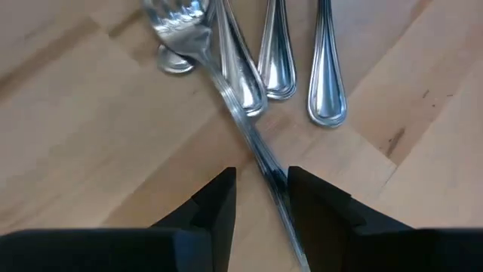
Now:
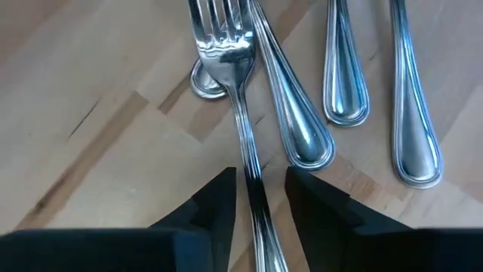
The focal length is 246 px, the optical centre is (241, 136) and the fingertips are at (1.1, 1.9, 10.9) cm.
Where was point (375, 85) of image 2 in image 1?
[300, 44]
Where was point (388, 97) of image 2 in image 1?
[309, 54]
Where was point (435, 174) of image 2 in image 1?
[340, 118]
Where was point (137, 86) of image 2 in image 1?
[91, 13]
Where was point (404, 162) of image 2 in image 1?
[316, 106]
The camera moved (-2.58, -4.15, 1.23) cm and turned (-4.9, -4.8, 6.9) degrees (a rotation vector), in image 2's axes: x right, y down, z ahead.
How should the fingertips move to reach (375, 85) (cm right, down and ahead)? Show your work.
Same point in image 1: (300, 44)
Lens distortion: small
Without the rotation = (300, 44) rotated by (4.9, 4.8, -6.9) degrees = (311, 9)
Disparity in y = 9 - 85 = -76 px
Pixels from centre = 9 - 136 = -127 px
Depth = (focal length * move down - pixels from centre * move ahead) / disparity = (246 * (-4.15) - (-127) * 1.23) / (-76) = (-1020.9 - (-156.21)) / (-76) = -864.69 / (-76) = 11.4 cm
Right of the camera = (x - centre x) * depth / focal length = (375 - 241) * 11.4 / 246 = 6.2 cm
Down from the camera = (y - centre y) * depth / focal length = (85 - 136) * 11.4 / 246 = -2.4 cm
Offset = (right, down, depth) - fingertips = (6.2, -2.4, 11.4) - (1.1, 1.9, 10.9) = (5.1, -4.3, 0.5) cm
Between the fingers? no
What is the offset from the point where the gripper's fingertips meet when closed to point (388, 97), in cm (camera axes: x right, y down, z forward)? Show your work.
Same point in image 1: (309, 54)
Lens distortion: small
Without the rotation = (309, 54) rotated by (4.9, 4.8, -6.9) degrees = (322, 18)
Disparity in y = 18 - 97 = -79 px
Pixels from centre = 18 - 136 = -118 px
Depth = (focal length * move down - pixels from centre * move ahead) / disparity = (246 * (-4.15) - (-118) * 1.23) / (-79) = (-1020.9 - (-145.14)) / (-79) = -875.76 / (-79) = 11.1 cm
Right of the camera = (x - centre x) * depth / focal length = (388 - 241) * 11.1 / 246 = 6.6 cm
Down from the camera = (y - centre y) * depth / focal length = (97 - 136) * 11.1 / 246 = -1.8 cm
Offset = (right, down, depth) - fingertips = (6.6, -1.8, 11.1) - (1.1, 1.9, 10.9) = (5.5, -3.7, 0.2) cm
Between the fingers? no
